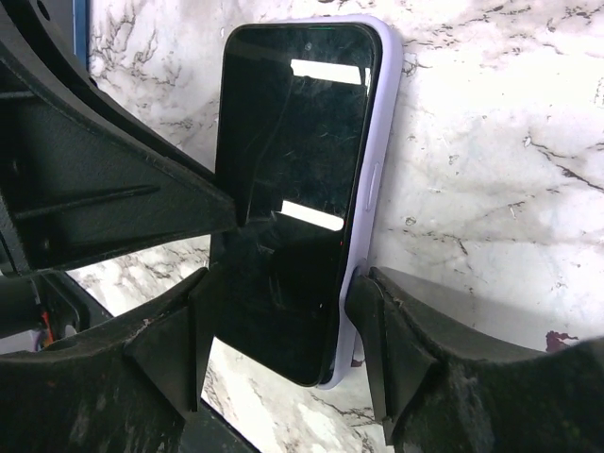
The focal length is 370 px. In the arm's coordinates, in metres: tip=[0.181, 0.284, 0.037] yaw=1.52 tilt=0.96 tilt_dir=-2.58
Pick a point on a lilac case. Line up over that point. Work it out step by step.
Lilac case: at (391, 68)
Spot straight below the gripper: (295, 276)
Error right in the image ≈ 0.038 m
Error up in the image ≈ 0.075 m
Image right, in the arm's axes = (cos(yaw), sin(yaw)) = (cos(1.52), sin(1.52)) = (0.051, 0.999)
Image up, in the arm's axes = (-sin(yaw), cos(yaw)) = (-0.999, 0.051)
Move = error right × image right + error up × image up = 0.038 × (0.051, 0.999) + 0.075 × (-0.999, 0.051) = (-0.073, 0.042) m
Target = tip + move = (0.181, 0.284) + (-0.073, 0.042) = (0.108, 0.326) m
Distance to move = √((-0.073)² + 0.042²) = 0.084 m
Lined up before the move (within 0.02 m)? 0.084 ≥ 0.02, so no
